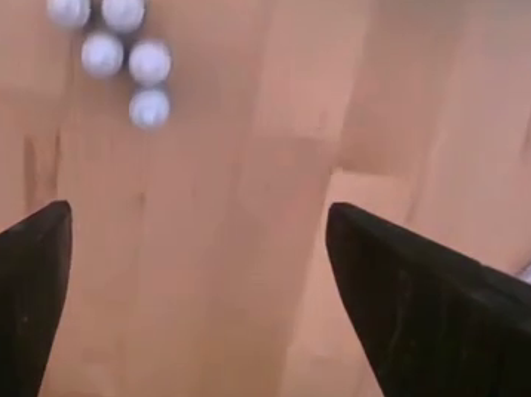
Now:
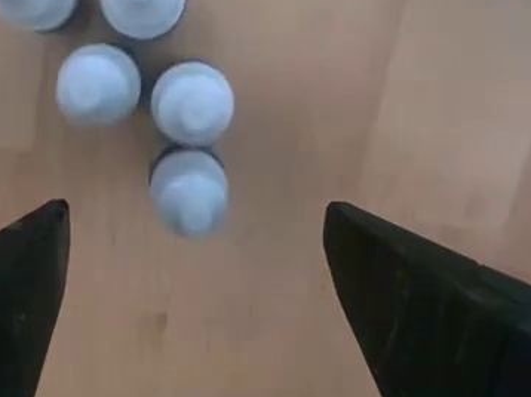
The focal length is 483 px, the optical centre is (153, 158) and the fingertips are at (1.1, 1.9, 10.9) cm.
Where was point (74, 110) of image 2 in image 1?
[89, 70]
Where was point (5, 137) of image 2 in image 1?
[48, 88]
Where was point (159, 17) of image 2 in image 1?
[131, 20]
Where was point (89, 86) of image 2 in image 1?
[97, 57]
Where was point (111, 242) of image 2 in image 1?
[110, 146]
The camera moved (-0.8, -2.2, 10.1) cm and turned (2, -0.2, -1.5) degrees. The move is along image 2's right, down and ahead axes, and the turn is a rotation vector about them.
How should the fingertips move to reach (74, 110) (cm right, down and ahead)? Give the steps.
Match in image 1: (89, 70)
Lens distortion: small, but the parallax is too slight for a reliable depth
Depth by eye ≈ 9.4 cm
Right of the camera = (x - centre x) * depth / focal length = (74 - 153) * 9.4 / 483 = -1.5 cm
Down from the camera = (y - centre y) * depth / focal length = (110 - 158) * 9.4 / 483 = -0.9 cm
From the fingertips = (right, down, depth) - fingertips = (-1.5, -0.9, 9.4) - (1.1, 1.9, 10.9) = (-2.6, -2.8, -1.5) cm
Would closing now pinch that exact spot? no
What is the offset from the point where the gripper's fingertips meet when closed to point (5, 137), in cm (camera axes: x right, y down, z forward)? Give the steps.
Match in image 1: (48, 88)
Lens distortion: small
Without the rotation = (48, 88) rotated by (-2, 0.2, 1.5) degrees = (52, 102)
Parallax in x = 52 - 5 = 47 px
Pixels from centre = 52 - 153 = -101 px
Depth = (focal length * move right - pixels from centre * move ahead) / parallax = (483 * (-0.8) - (-101) * 10.1) / 47 = (-386.4 - (-1020.1)) / 47 = 633.7 / 47 = 13.5 cm
Right of the camera = (x - centre x) * depth / focal length = (5 - 153) * 13.5 / 483 = -4.1 cm
Down from the camera = (y - centre y) * depth / focal length = (137 - 158) * 13.5 / 483 = -0.6 cm
From the fingertips = (right, down, depth) - fingertips = (-4.1, -0.6, 13.5) - (1.1, 1.9, 10.9) = (-5.2, -2.5, 2.6) cm
Would closing now pinch that exact spot? no
